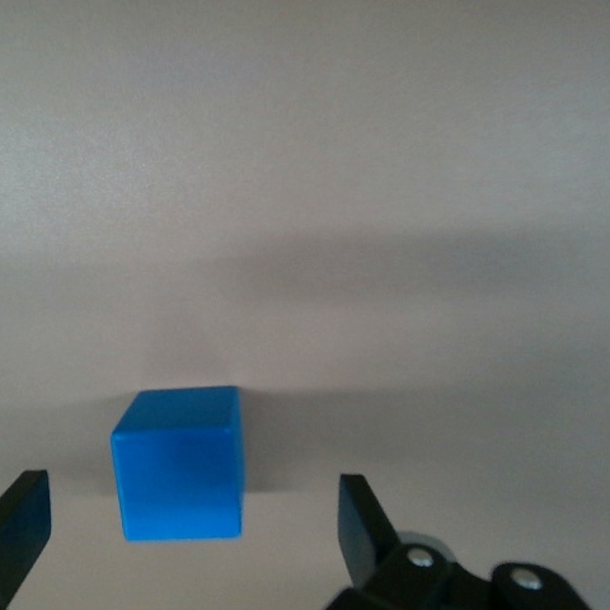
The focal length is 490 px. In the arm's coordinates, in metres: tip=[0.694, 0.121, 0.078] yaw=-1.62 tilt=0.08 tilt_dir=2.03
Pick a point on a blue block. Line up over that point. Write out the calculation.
Blue block: at (181, 465)
Spot straight below the gripper: (210, 442)
Error right in the image ≈ -0.013 m
Error up in the image ≈ -0.010 m
Image right, in the arm's axes = (cos(yaw), sin(yaw)) = (cos(-1.62), sin(-1.62)) = (-0.049, -0.999)
Image up, in the arm's axes = (-sin(yaw), cos(yaw)) = (0.999, -0.049)
Move = error right × image right + error up × image up = -0.013 × (-0.049, -0.999) + (-0.010) × (0.999, -0.049) = (-0.009, 0.013) m
Goal = tip + move = (0.694, 0.121) + (-0.009, 0.013) = (0.685, 0.134) m
Distance to move = √((-0.009)² + 0.013²) = 0.016 m
Lined up already (within 0.02 m)? 0.016 < 0.02, so yes
